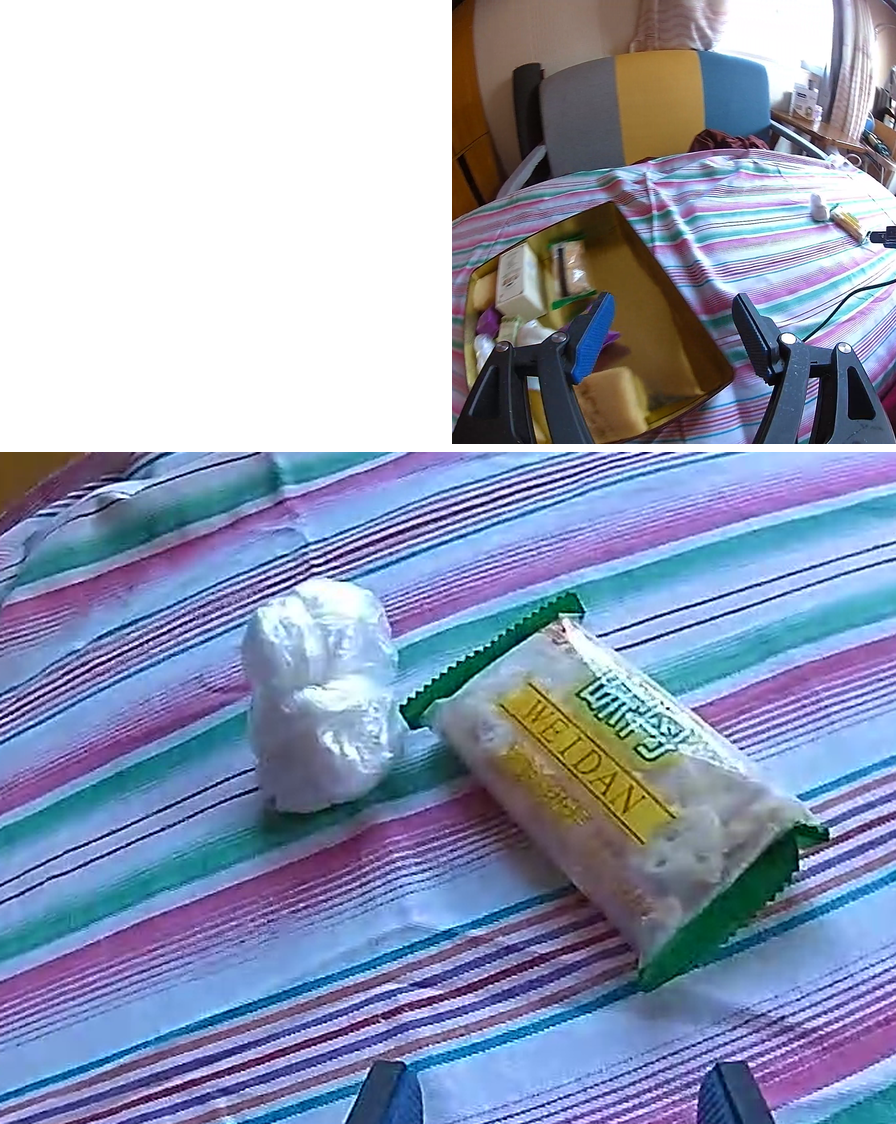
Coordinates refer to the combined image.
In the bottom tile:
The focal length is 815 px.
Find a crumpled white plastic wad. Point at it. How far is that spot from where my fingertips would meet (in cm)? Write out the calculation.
Where the fingertips would meet: pixel (565, 1087), depth ≈ 12.9 cm
Crumpled white plastic wad: pixel (321, 695), depth ≈ 21.0 cm
Ahead = object depth − fingertip depth = 21.0 − 12.9 = 8.1 cm
Right of the fingertips ≈ -6.5 cm
Down from the fingertips ≈ -8.2 cm
Total distance = √(ahead² + right² + down²) = √(8.1² + (-6.5)² + (-8.2)²) = 13.2 cm
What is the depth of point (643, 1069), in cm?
17.8
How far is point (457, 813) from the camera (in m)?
0.221
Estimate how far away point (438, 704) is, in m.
0.223
